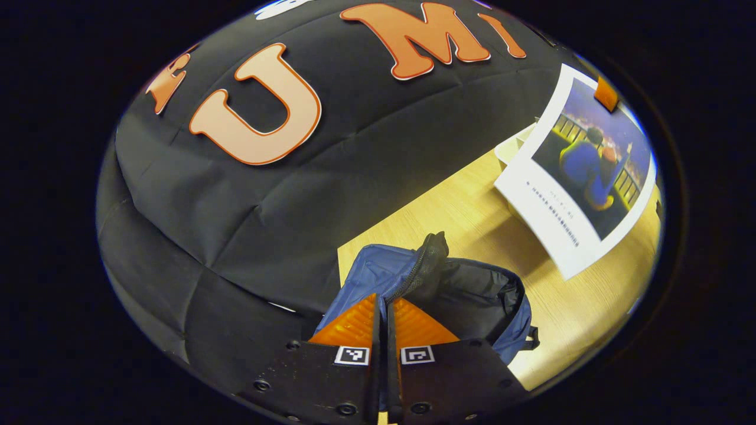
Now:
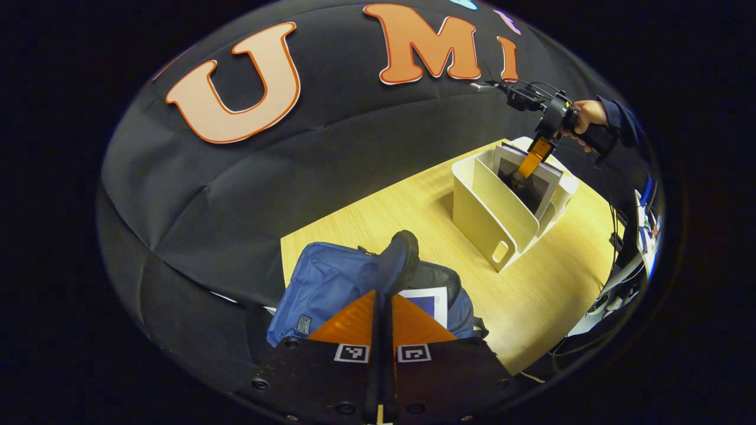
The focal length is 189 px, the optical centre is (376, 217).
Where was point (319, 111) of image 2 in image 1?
[347, 119]
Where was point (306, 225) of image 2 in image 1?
[361, 232]
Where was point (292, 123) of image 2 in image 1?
[324, 134]
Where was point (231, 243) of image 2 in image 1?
[288, 255]
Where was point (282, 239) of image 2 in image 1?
[339, 249]
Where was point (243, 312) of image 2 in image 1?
[300, 320]
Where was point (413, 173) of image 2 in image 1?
[461, 167]
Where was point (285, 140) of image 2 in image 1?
[322, 152]
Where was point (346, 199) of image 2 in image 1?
[397, 202]
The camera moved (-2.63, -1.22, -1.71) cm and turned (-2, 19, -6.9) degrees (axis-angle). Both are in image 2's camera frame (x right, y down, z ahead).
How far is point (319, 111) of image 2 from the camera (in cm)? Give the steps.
Match in image 1: (347, 119)
Lens distortion: too large to triangulate
Depth ≈ 35.5 cm
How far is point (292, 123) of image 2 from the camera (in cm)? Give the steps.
Match in image 1: (324, 134)
Lens distortion: too large to triangulate
Depth ≈ 35.3 cm
